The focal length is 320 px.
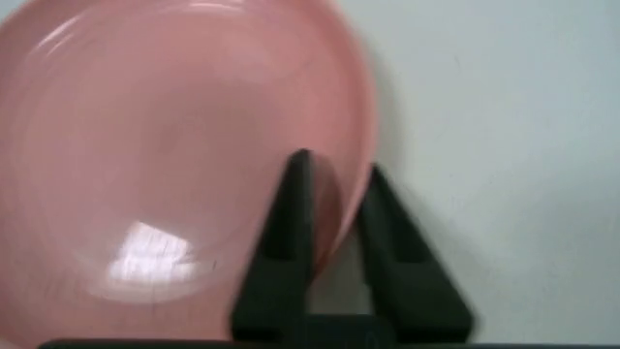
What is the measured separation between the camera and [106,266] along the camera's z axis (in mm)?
137

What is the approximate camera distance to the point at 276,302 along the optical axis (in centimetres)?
6.7

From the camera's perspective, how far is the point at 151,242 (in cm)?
13.9

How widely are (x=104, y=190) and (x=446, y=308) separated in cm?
15.0

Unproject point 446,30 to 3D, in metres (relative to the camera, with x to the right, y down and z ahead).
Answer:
(0.076, -0.079, 0.173)

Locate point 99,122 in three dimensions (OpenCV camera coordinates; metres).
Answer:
(-0.105, -0.026, 0.159)

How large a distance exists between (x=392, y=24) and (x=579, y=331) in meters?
0.164

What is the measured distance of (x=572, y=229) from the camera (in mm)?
135

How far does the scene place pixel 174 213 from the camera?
14.3 centimetres

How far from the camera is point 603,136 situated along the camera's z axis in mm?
149

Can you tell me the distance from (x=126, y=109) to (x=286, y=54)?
8.5 centimetres

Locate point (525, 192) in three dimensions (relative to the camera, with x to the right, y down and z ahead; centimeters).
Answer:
(9.8, 0.8, 14.2)

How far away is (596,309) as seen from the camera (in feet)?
0.409

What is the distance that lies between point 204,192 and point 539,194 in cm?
15.1

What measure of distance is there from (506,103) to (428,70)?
1.63 inches

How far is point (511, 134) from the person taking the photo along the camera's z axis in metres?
0.152

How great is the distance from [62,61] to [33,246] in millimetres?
100

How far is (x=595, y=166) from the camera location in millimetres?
144
